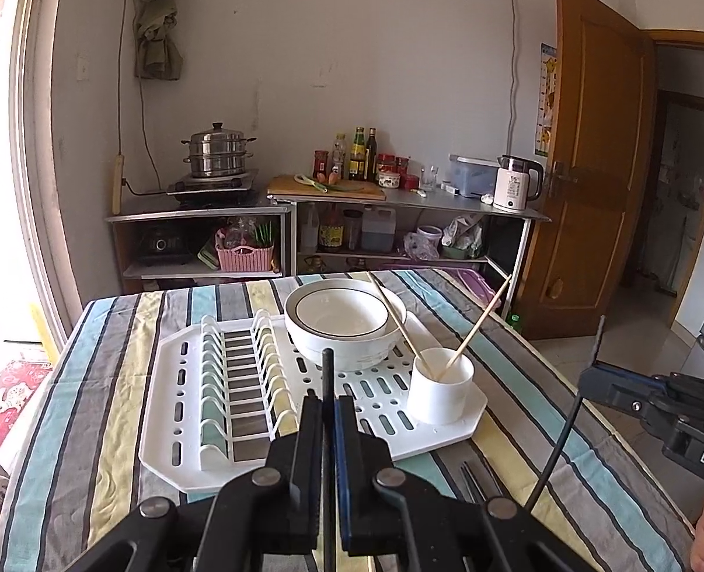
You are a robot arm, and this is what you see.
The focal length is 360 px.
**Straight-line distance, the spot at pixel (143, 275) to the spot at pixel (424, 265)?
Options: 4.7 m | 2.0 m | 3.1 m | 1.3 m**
1.3 m

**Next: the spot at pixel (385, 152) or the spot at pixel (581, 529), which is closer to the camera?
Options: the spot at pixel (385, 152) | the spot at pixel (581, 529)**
the spot at pixel (581, 529)

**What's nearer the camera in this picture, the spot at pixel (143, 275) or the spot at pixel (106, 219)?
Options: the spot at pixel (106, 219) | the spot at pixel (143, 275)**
the spot at pixel (106, 219)

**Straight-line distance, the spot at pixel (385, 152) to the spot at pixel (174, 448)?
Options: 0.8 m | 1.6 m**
1.6 m

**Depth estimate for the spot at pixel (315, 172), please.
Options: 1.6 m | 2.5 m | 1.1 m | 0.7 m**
1.6 m

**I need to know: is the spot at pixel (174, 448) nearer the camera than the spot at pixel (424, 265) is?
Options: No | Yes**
Yes

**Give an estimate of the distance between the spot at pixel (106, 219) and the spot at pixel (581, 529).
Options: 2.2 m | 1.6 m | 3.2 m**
1.6 m

